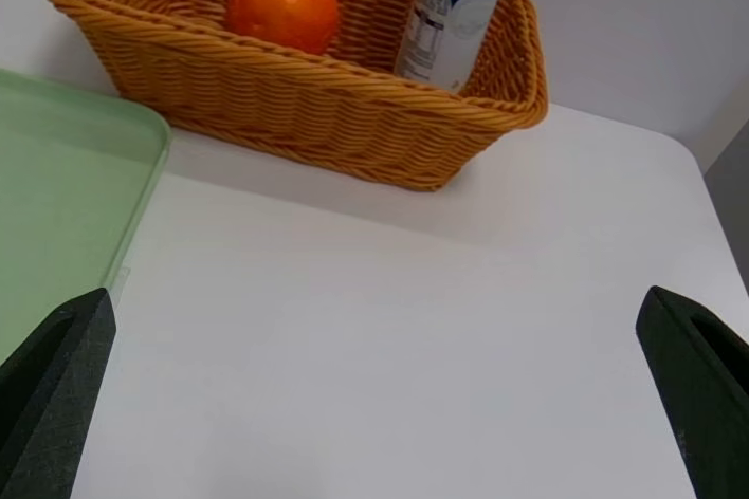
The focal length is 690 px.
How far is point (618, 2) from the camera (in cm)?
51.1
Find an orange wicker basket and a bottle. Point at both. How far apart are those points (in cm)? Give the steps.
Orange wicker basket: pixel (325, 111), depth ≈ 40.7 cm
Bottle: pixel (442, 19), depth ≈ 41.1 cm
Gap across the image ≈ 9.1 cm
Depth gap = 41.1 - 40.7 = 0.4 cm
Straight-line distance = √(gap across the image² + depth gap²) = √(9.1² + 0.4²) = 9.1 cm
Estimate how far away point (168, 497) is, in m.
0.29
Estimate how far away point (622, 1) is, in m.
0.51
